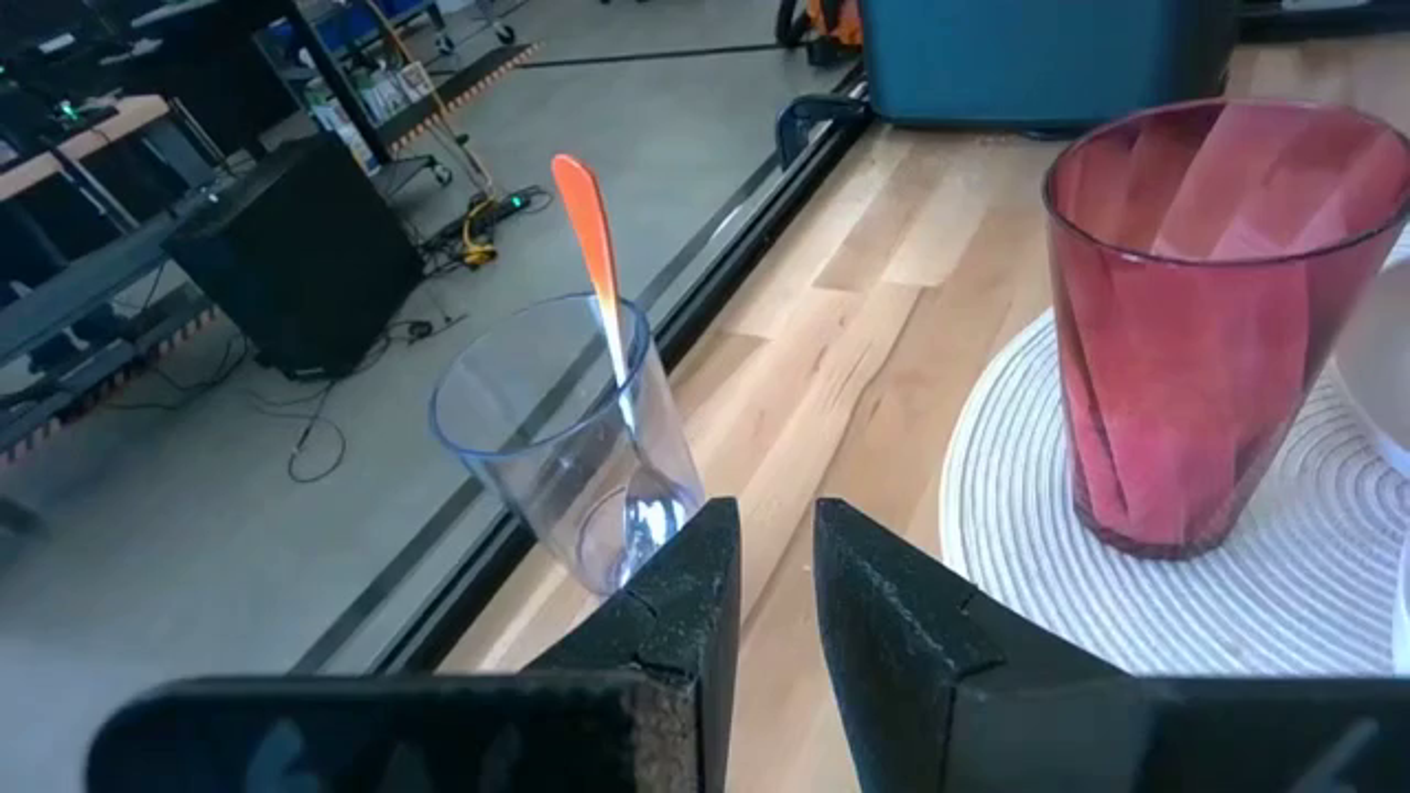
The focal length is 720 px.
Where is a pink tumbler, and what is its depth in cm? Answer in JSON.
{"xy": [1226, 201], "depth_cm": 23.5}
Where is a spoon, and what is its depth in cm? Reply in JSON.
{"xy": [657, 507], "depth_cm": 28.0}
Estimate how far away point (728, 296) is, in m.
0.506
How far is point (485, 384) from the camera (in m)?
0.278
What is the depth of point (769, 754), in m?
0.283
